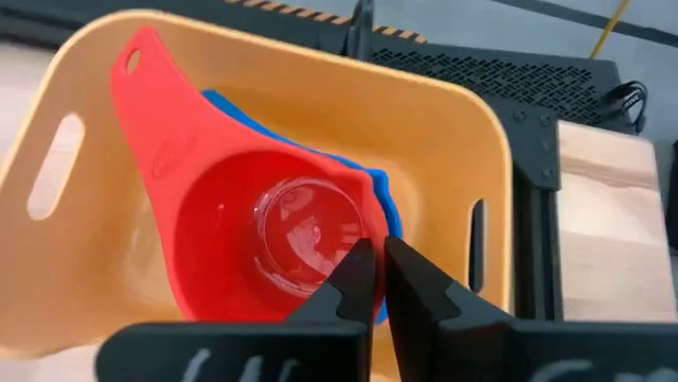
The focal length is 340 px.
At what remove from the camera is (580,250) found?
244 mm

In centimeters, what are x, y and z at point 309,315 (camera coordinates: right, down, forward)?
(-0.5, 2.2, 6.1)

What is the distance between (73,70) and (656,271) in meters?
0.375

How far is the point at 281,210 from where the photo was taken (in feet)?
0.426

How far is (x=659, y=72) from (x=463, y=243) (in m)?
1.930

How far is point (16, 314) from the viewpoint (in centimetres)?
12.2

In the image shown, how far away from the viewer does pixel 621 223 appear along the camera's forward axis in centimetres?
25.6

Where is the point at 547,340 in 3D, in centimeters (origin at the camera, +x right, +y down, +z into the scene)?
(2.1, 1.5, 3.5)

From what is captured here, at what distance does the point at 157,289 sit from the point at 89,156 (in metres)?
0.080

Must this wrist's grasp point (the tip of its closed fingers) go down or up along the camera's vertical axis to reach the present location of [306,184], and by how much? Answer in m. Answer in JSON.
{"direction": "up", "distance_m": 0.022}

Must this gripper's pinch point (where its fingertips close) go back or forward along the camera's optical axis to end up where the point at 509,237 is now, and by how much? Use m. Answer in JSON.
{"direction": "forward", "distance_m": 0.042}

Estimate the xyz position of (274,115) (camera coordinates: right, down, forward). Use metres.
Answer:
(-0.038, -0.045, 0.196)

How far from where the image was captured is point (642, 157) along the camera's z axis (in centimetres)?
27.6

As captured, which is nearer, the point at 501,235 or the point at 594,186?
the point at 501,235

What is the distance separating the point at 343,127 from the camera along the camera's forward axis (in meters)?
0.201

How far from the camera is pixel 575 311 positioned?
22.8 cm

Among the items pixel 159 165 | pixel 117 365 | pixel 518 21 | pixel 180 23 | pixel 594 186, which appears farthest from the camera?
pixel 518 21

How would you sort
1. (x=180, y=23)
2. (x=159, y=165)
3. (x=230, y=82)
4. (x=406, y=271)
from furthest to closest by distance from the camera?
(x=230, y=82) > (x=180, y=23) > (x=159, y=165) > (x=406, y=271)

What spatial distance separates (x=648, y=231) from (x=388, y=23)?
122.3 centimetres

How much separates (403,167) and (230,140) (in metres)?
0.141

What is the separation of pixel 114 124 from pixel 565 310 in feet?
0.964

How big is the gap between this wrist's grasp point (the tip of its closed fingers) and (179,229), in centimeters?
6.5

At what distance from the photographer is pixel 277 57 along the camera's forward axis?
159 millimetres

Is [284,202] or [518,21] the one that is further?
[518,21]

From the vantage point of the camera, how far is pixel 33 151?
132 millimetres

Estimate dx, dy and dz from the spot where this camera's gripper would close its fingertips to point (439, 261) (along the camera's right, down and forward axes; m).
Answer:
(0.045, 0.020, 0.085)

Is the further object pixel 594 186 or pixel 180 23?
pixel 594 186
